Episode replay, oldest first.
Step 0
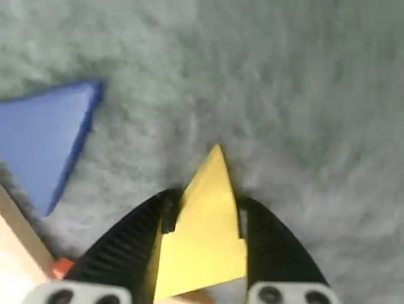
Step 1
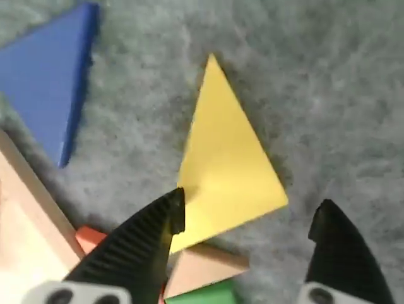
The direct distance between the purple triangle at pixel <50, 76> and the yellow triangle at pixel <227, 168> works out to 80 mm.
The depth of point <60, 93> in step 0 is 98 mm.
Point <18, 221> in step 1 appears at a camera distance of 146 mm.
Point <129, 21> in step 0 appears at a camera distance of 88 mm.
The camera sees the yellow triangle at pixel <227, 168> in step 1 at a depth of 127 mm.
